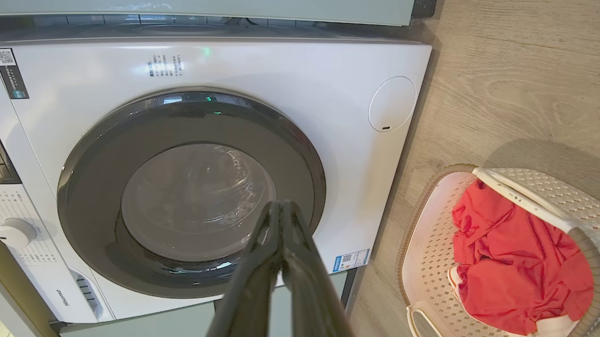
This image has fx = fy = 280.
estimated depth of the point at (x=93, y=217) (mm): 460
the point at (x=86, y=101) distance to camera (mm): 388
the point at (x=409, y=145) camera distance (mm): 665
